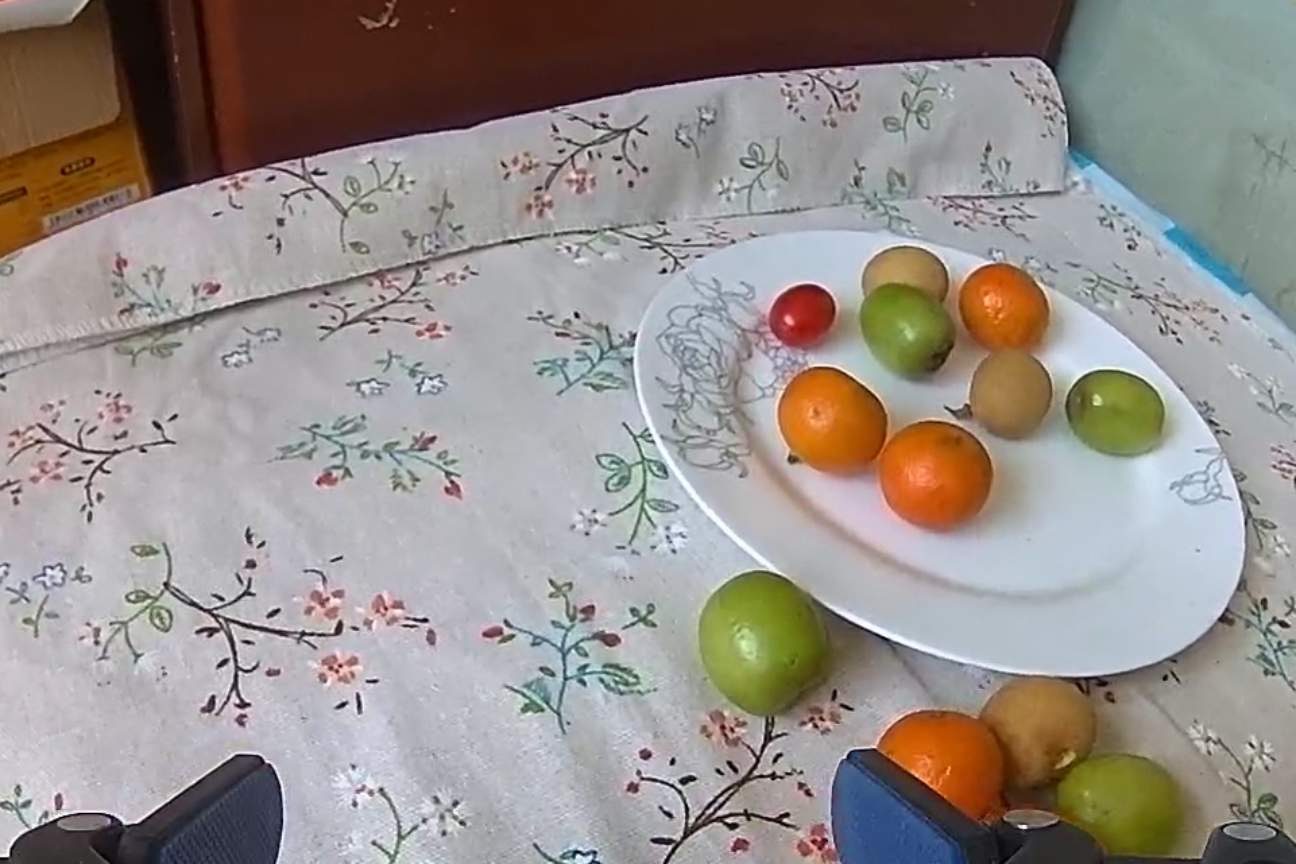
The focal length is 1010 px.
Move the white plate near <1094, 564>, not the camera: which way, horizontally, gets it centred in the image?
A) right
B) left
B) left
Against the brown fruit near <1041, 723>, is the red tomato near <801, 314> nearer to or farther from the camera? Pick closer or farther.
A) closer
B) farther
B) farther
Pretend the robot grabs the white plate near <1094, 564> and brings it to the red tomato near <801, 314>. Does the gripper carry it left or right in the frame?
A) right
B) left
B) left
